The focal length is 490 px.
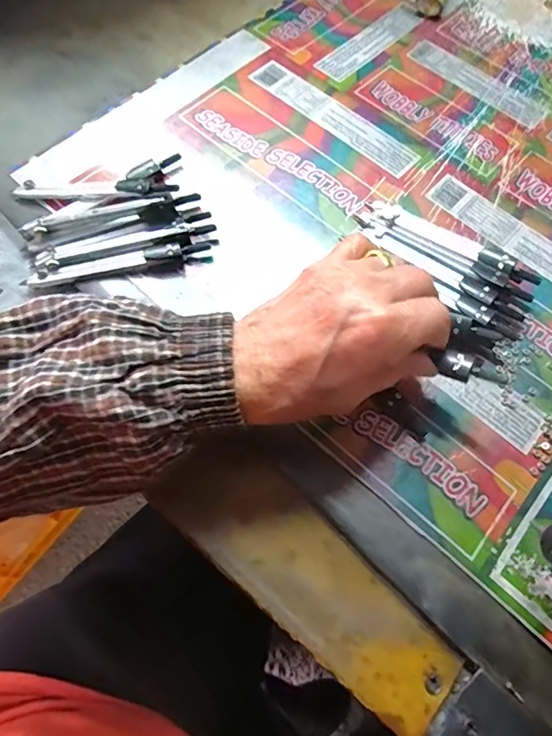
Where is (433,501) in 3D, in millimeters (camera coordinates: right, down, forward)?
(85, 72, 260)

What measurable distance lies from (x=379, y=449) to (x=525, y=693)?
0.13 meters

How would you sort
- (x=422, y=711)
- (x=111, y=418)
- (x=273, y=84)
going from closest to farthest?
(x=111, y=418)
(x=422, y=711)
(x=273, y=84)

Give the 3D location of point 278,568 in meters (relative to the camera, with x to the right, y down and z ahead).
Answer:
(0.002, 0.102, 0.254)

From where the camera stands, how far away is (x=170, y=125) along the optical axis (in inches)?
14.79

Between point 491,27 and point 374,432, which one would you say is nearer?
point 374,432

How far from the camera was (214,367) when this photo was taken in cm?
21.4

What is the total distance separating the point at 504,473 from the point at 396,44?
36.7 cm

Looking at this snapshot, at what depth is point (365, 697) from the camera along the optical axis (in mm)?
232

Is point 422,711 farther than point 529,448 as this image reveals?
No

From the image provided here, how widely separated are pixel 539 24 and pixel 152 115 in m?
0.35

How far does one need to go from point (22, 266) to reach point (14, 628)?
10.20 inches

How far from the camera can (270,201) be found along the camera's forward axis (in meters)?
0.35

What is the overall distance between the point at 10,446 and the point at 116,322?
0.06 m

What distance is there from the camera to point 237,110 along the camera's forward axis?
0.38 meters

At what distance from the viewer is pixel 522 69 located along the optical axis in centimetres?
39.5

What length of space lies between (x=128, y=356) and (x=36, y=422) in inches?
1.74

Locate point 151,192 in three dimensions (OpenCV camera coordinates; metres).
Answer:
(-0.080, -0.115, 0.329)

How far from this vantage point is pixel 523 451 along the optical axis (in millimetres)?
272

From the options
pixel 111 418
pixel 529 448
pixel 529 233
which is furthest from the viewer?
pixel 529 233

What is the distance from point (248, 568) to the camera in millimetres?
254

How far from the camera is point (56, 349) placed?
223 millimetres

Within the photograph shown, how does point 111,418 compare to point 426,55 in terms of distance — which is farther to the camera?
point 426,55
